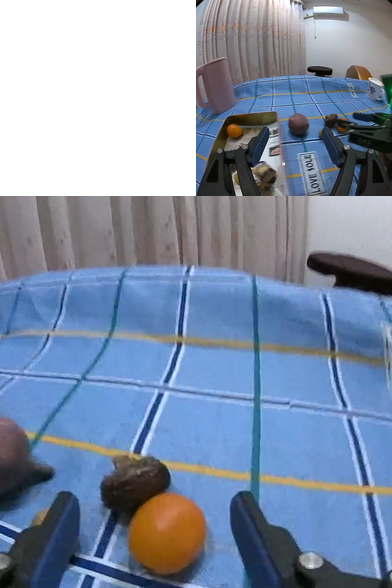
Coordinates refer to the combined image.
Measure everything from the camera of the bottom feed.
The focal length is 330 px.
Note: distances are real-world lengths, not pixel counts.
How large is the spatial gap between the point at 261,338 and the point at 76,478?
0.725ft

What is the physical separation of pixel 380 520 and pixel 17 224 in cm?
118.3

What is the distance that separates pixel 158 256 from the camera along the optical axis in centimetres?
134.7

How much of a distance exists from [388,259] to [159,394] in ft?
8.08

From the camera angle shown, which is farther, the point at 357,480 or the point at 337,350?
the point at 337,350

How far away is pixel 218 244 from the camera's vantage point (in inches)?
63.95

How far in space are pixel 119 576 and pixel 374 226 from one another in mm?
2603

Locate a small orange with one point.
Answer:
[167, 540]

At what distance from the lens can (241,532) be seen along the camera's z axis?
99 mm

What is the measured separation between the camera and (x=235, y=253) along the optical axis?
5.808 feet

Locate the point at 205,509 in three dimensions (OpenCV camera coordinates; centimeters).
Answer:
(0.6, 6.5, 17.3)

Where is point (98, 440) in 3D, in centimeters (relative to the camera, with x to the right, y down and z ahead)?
(-6.8, 3.4, 21.9)

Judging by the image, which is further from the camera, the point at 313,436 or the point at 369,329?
the point at 369,329

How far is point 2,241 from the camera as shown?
33.73 inches

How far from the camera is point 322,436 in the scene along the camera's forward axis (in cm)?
22.3

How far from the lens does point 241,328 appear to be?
12.82 inches

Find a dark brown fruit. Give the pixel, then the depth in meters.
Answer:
(134, 476), 0.158 meters

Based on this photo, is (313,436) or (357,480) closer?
(357,480)

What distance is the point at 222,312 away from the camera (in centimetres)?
33.2
